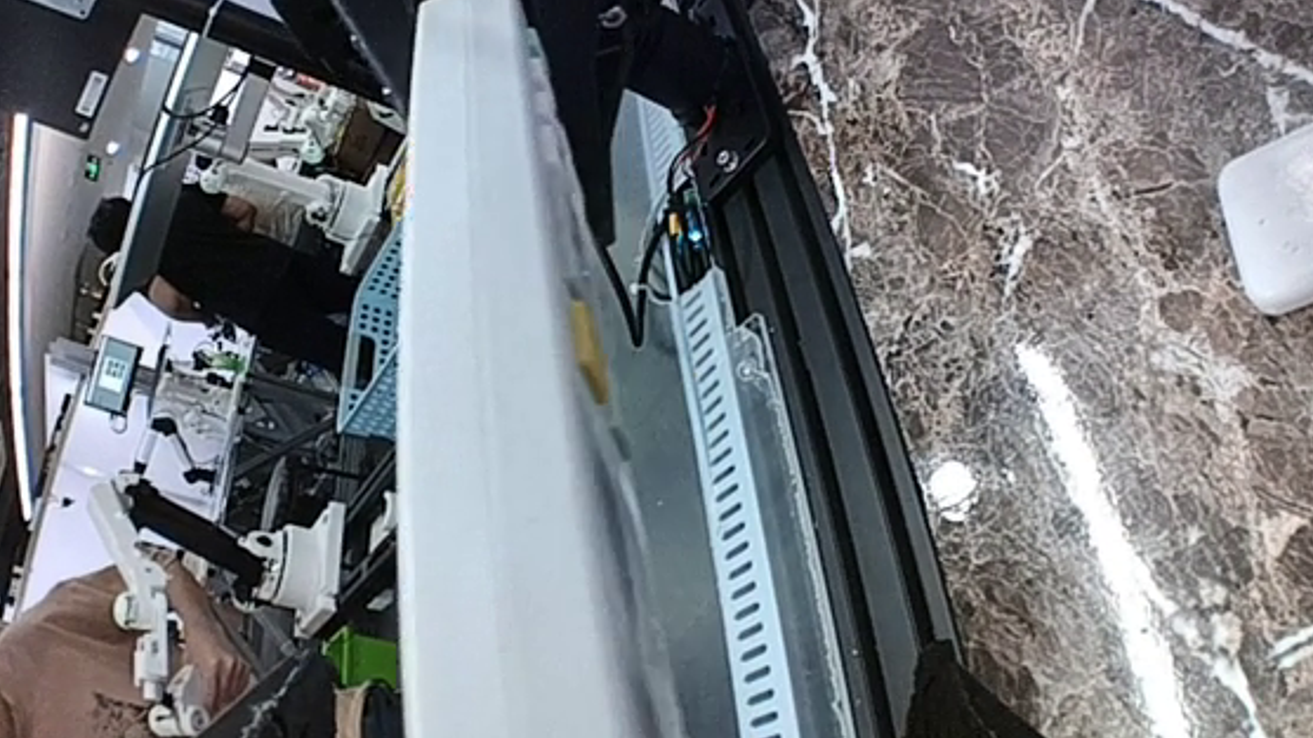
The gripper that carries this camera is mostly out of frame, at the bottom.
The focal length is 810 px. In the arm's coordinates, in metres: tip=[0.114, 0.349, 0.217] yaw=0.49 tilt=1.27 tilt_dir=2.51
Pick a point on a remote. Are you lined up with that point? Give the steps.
Remote: at (496, 512)
Going straight down, the gripper lands at: (1174, 675)
Offset right in the image ≈ 0.025 m, ignoring height (the point only appears left of the landing spot because of the viewpoint)
Offset up in the image ≈ 0.014 m
Image right, in the arm's axes = (cos(yaw), sin(yaw)) = (cos(0.49), sin(0.49)) = (0.882, 0.471)
Image up, in the arm's axes = (-sin(yaw), cos(yaw)) = (-0.471, 0.882)
Move = offset right · image right + offset up · image up = 0.025 · (0.882, 0.471) + 0.014 · (-0.471, 0.882) = (0.015, 0.024) m
New position = tip + move = (0.114, 0.349) + (0.015, 0.024) = (0.129, 0.373) m
Distance to move = √(0.015² + 0.024²) = 0.028 m
Lined up (within 0.02 m)? 0.028 ≥ 0.02, so no
